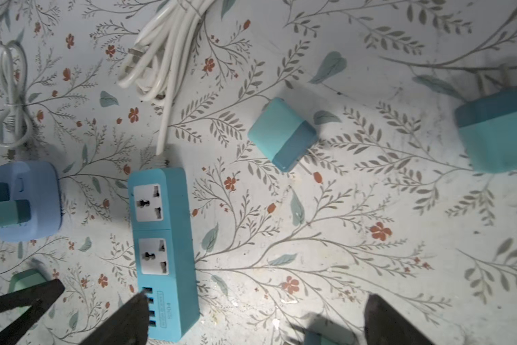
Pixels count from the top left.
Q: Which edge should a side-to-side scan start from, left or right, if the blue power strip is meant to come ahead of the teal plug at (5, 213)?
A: right
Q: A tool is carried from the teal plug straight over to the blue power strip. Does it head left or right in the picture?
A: right
